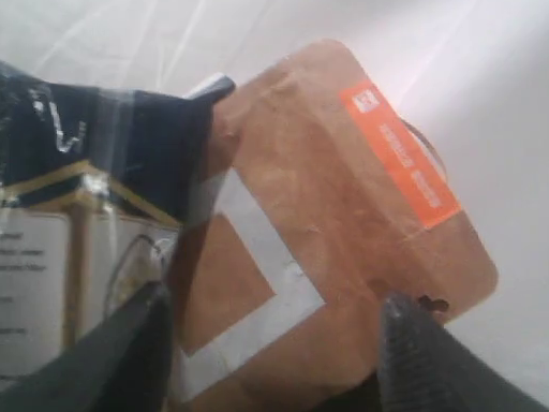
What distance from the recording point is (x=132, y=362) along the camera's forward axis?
9.0cm

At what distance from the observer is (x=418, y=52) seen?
0.431 m

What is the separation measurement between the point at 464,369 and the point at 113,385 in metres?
0.055

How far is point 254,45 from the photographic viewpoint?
49.7 cm

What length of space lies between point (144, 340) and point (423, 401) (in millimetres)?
50

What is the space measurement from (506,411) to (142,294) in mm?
69

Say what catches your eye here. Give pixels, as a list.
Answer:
- brown pouch [345, 197]

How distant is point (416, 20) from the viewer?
16.67 inches

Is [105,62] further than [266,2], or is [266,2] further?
[105,62]

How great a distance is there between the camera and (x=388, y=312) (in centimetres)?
11.2

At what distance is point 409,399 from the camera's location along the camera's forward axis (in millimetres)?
99

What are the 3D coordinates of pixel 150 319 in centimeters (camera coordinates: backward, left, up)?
(-9.9, 2.3, -2.1)

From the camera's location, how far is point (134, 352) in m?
0.091

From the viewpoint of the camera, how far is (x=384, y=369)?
11.5cm

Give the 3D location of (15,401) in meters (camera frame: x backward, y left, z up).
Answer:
(-0.072, 0.034, -0.026)

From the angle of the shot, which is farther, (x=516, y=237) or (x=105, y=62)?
(x=105, y=62)

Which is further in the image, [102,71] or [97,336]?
[102,71]
